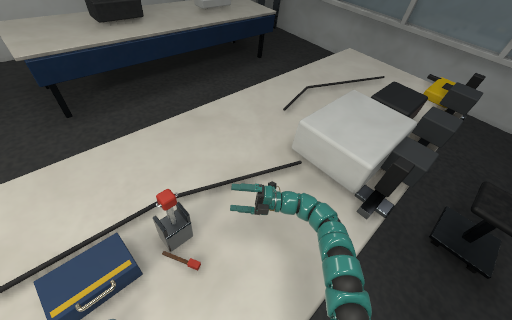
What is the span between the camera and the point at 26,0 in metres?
3.036

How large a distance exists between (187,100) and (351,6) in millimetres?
3187

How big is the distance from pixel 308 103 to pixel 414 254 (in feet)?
4.878

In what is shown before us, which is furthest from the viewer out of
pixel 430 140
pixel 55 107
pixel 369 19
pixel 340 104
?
pixel 369 19

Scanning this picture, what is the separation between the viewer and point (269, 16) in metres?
3.616

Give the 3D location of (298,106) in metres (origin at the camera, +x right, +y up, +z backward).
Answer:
(0.316, 0.398, -1.801)

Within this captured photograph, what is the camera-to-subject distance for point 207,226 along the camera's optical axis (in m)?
1.064

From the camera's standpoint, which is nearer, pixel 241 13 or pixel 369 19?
pixel 241 13

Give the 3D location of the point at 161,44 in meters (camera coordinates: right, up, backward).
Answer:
(-1.066, 1.303, -2.733)

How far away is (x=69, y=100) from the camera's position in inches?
110.61

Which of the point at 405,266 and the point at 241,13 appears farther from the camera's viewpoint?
the point at 241,13

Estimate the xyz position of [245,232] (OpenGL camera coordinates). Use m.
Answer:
(-0.046, -0.319, -1.064)

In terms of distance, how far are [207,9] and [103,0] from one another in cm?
134.4

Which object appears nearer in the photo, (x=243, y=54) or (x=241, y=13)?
(x=241, y=13)

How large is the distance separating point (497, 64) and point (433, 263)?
2979mm

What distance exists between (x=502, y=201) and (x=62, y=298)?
2548 millimetres

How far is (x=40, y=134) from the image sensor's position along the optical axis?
2.398m

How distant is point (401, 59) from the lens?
3920 millimetres

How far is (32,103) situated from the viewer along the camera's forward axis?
8.865 ft

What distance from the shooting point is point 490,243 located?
6.449 ft

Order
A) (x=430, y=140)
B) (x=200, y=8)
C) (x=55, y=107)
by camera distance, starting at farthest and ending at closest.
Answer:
(x=200, y=8)
(x=55, y=107)
(x=430, y=140)

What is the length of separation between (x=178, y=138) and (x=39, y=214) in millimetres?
706

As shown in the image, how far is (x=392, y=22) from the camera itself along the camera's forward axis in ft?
12.164
